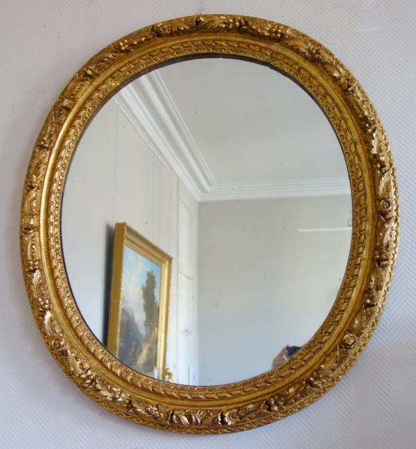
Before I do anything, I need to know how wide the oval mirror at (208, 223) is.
That'd be about 2.3 feet.
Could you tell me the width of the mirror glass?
My estimate is 1.8 feet.
